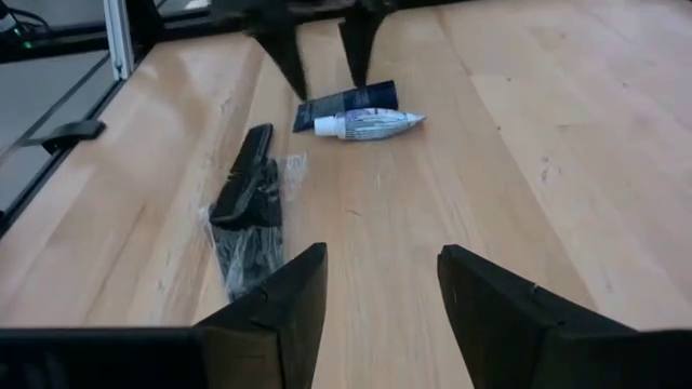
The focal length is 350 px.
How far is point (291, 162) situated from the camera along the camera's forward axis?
30.2 centimetres

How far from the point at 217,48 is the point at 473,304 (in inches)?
20.30

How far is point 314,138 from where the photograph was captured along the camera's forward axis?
1.055 feet

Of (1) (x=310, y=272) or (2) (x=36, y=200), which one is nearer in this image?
(1) (x=310, y=272)

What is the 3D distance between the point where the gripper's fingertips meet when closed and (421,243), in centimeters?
12.9

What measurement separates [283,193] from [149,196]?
0.12 meters

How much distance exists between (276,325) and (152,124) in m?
0.38

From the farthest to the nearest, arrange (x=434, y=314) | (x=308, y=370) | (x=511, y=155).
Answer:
(x=511, y=155), (x=434, y=314), (x=308, y=370)

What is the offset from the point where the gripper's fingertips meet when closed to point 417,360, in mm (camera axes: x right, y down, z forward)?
(26, 67, 74)

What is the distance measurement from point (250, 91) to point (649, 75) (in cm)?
40.2

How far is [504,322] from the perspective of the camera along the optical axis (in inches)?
2.72

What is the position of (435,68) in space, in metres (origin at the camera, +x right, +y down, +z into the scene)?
(0.095, -0.141, 0.385)

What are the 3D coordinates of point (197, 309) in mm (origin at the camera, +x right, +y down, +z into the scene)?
(-94, 70, 217)

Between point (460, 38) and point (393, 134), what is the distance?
20.4 cm

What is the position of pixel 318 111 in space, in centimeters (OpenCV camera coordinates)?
(-2.8, -7.9, 32.7)

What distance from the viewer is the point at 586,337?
0.160ft

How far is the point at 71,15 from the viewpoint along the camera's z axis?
56.3 centimetres

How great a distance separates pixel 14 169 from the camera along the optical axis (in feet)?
1.13

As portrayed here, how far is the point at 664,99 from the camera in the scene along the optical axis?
1.000 feet

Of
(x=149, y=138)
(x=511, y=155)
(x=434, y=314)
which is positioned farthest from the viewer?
(x=149, y=138)

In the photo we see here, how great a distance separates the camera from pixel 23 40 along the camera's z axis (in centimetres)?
53.2

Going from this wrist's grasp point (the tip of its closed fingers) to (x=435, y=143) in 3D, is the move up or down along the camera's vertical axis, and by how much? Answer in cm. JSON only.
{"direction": "up", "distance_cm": 6.5}

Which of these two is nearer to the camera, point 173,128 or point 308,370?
point 308,370

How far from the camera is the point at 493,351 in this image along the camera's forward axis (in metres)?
0.07

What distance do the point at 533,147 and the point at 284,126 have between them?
0.22 meters

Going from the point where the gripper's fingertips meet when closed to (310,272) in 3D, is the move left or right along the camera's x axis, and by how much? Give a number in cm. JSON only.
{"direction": "left", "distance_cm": 1.9}

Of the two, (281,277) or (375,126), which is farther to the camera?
(375,126)
